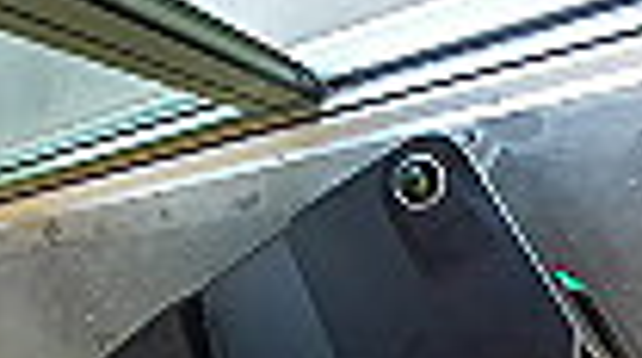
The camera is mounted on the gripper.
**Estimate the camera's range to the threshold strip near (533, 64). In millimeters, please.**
approx. 765mm

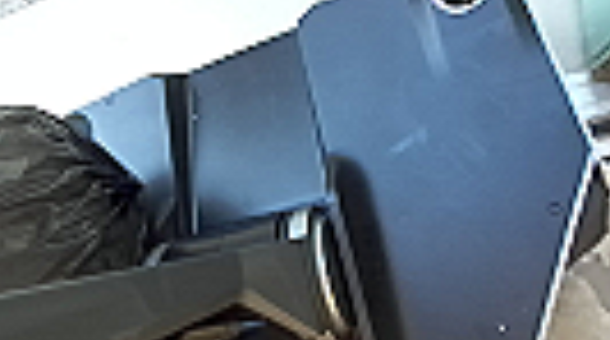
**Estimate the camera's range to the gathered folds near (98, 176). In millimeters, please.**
approx. 366mm

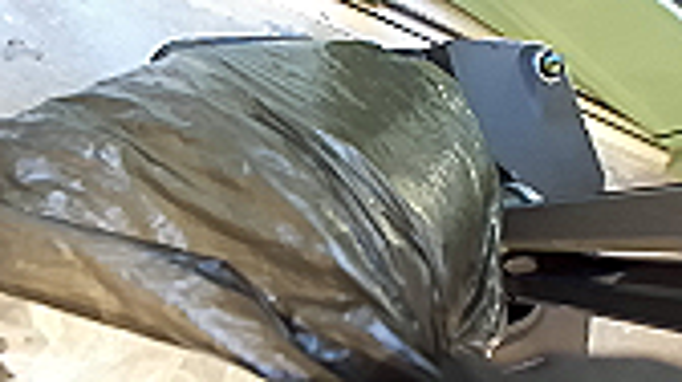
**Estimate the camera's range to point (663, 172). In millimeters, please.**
approx. 1146mm

